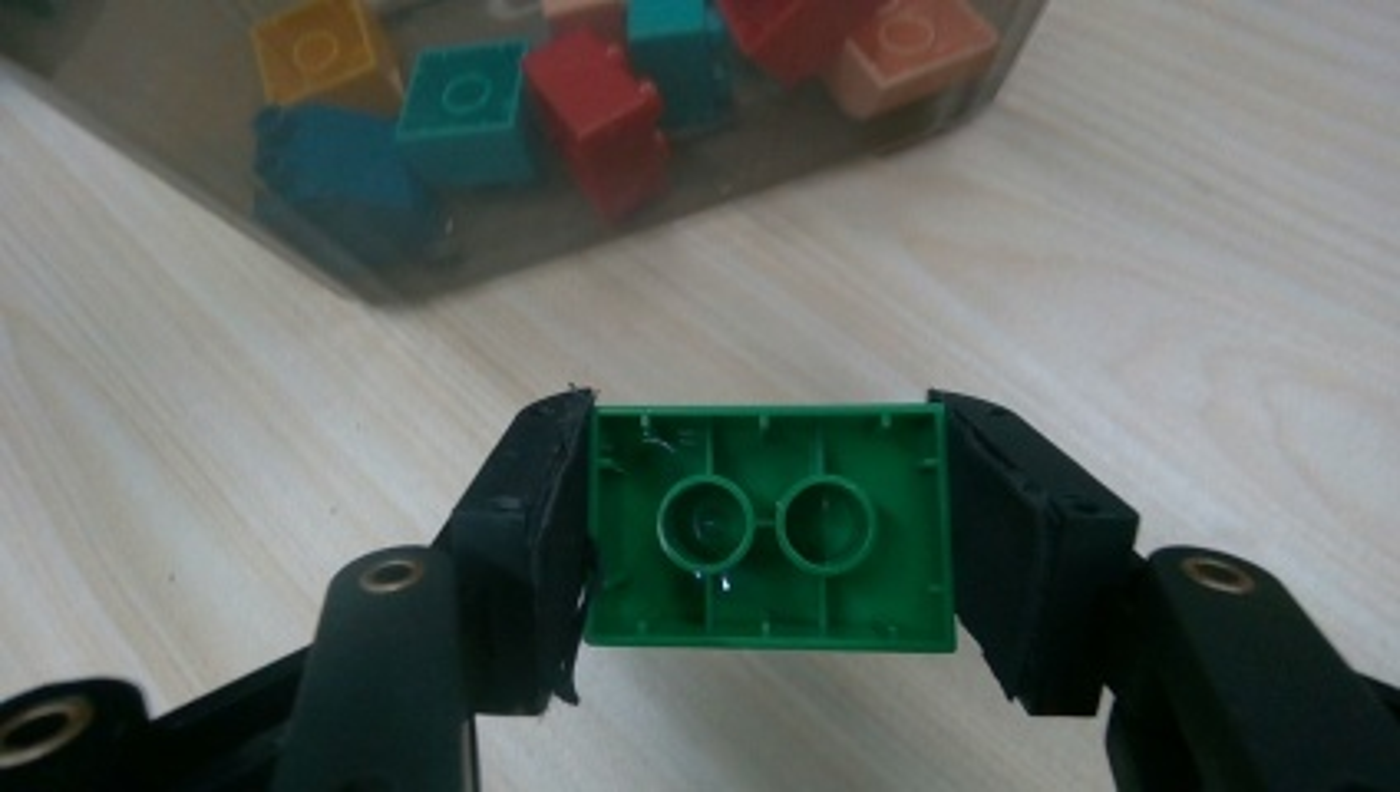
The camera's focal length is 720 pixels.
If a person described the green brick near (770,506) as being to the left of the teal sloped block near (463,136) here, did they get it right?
no
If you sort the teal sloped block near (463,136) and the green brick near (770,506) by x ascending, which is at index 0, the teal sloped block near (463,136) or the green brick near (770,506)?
the teal sloped block
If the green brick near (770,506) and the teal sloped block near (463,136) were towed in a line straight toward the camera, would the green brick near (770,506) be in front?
yes
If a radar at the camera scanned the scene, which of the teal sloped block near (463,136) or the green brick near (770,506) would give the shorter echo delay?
the green brick
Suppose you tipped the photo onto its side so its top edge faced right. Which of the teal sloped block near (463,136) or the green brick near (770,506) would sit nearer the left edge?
the green brick
